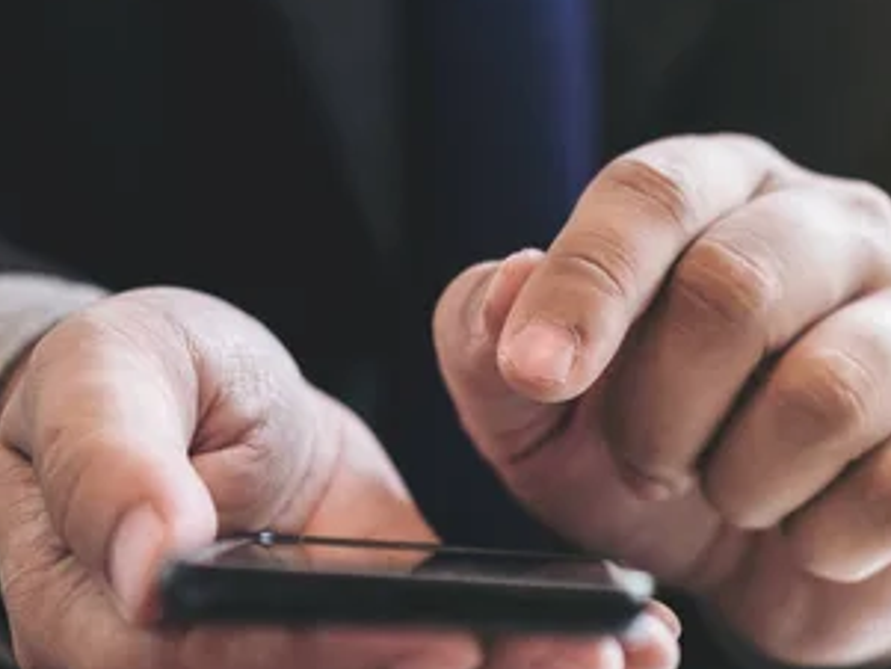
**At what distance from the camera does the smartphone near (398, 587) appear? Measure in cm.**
55

